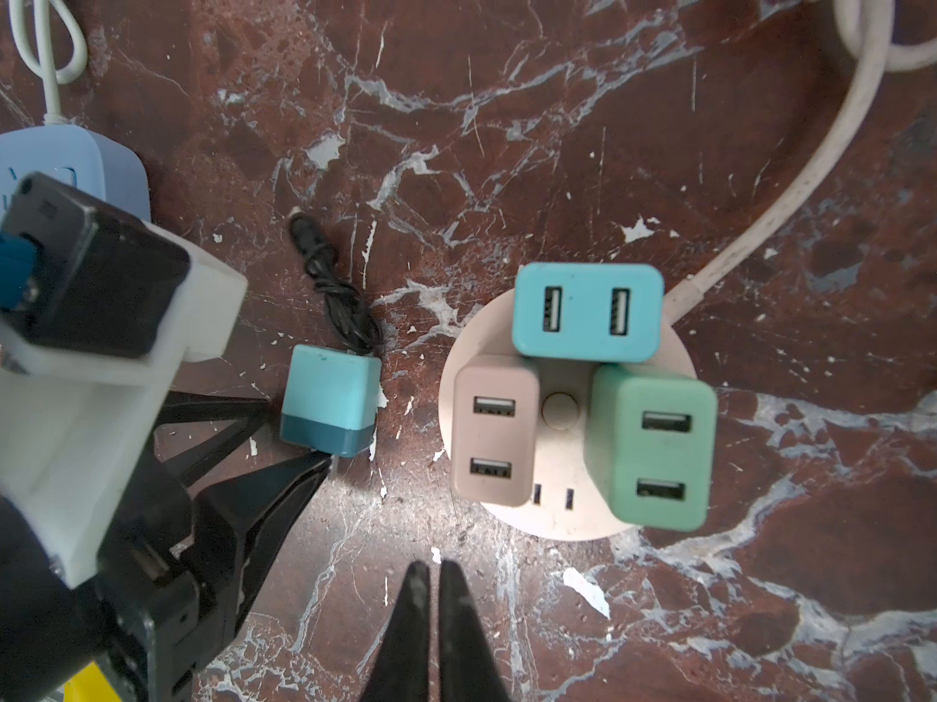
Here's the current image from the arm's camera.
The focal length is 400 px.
Q: After a 5.2 inches push forward along its pointing axis, is the end effector still shy of the round strip seen at column 549, row 516? (Y/N)
A: N
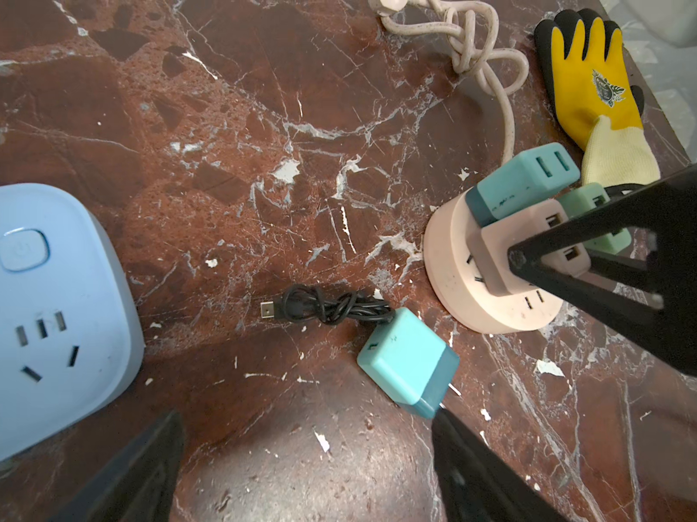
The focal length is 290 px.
Q: After a 2 inches push forward along its pointing axis, is the end effector still shy of the blue power strip seen at column 5, row 316? (Y/N)
A: N
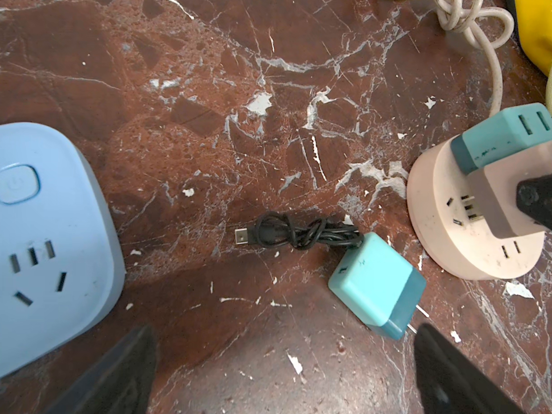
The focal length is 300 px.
Q: After a 2.3 inches push forward along its pointing axis, is the end effector still shy of the round pink power strip seen at column 461, row 238? (Y/N)
A: Y
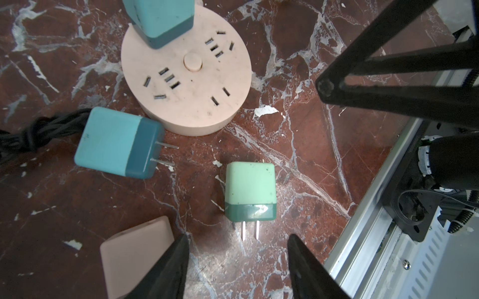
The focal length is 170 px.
Q: After a 3 inches push forward along its pointing axis, is the end effector still shy of the green plug seen at column 250, row 191? (Y/N)
A: N
